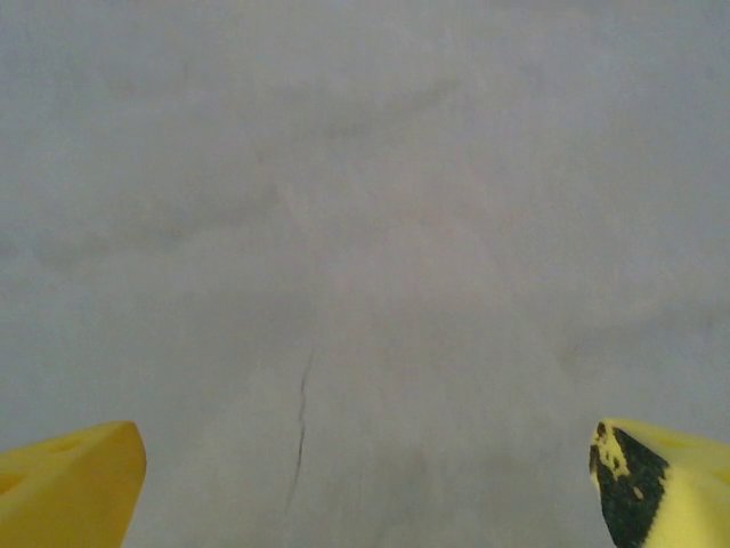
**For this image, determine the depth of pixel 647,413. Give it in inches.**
5.4 inches from the camera.

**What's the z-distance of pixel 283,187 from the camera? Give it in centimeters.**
It's roughly 17.8 centimeters from the lens.

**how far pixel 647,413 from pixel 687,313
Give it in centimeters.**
The distance is about 4.0 centimeters.

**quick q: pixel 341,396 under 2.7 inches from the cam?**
No.

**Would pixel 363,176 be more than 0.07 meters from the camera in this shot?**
Yes.

